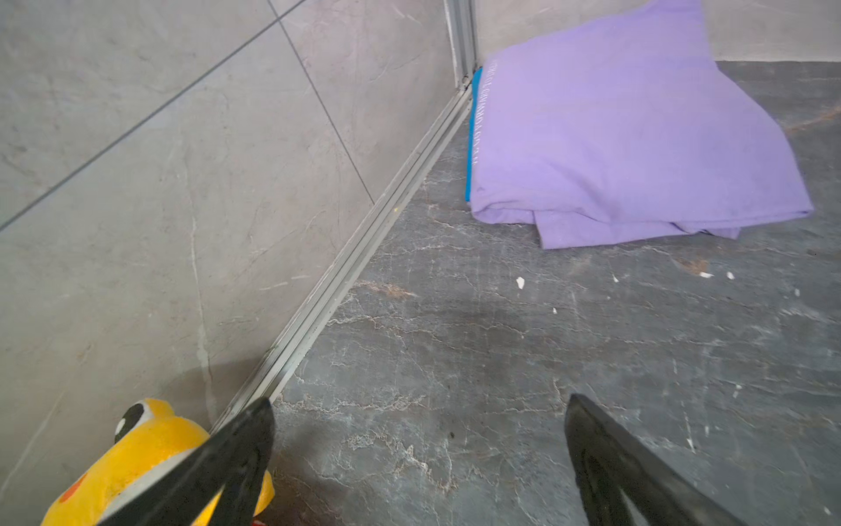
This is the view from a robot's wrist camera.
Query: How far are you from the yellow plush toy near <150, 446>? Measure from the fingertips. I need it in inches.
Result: Distance is 8.3 inches.
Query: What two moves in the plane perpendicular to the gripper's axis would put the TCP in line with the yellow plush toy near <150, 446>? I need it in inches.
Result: You'd move 6.9 inches left and 4.1 inches down.
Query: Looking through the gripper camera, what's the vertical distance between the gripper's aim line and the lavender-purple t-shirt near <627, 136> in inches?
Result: Shift 2.2 inches up to line up.
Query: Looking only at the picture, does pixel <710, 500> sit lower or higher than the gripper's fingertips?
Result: In the picture, pixel <710, 500> appears lower than the gripper's fingertips.
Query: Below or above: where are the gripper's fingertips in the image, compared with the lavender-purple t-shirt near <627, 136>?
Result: In the image, the gripper's fingertips are below the lavender-purple t-shirt near <627, 136>.
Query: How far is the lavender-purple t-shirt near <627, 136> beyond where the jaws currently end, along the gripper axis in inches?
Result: Close to 7.9 inches.
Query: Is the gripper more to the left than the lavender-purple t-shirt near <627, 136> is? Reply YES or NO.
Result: YES
